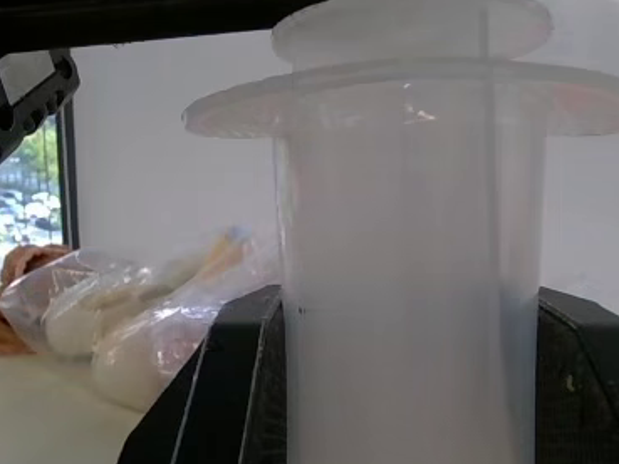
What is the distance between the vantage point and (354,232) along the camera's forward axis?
0.083 meters

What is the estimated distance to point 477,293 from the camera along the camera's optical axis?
81 millimetres

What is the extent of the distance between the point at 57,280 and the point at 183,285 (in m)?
0.098

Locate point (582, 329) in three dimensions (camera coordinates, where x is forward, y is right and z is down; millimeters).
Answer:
(77, 32, 11)

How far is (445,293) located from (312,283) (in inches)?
0.68

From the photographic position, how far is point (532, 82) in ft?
0.262

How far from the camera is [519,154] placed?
0.084 m

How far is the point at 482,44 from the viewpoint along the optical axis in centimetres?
8.2

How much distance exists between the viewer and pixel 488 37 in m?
0.082

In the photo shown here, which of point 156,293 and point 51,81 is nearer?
point 51,81

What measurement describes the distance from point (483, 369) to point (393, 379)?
0.036 ft

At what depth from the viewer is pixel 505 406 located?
81mm

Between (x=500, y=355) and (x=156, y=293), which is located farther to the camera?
(x=156, y=293)

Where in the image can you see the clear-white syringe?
(415, 374)

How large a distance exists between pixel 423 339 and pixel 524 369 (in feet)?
0.046

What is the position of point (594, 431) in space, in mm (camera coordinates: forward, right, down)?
(67, 29, 20)

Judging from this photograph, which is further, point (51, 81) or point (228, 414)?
point (51, 81)

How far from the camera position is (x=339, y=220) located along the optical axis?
0.084 m
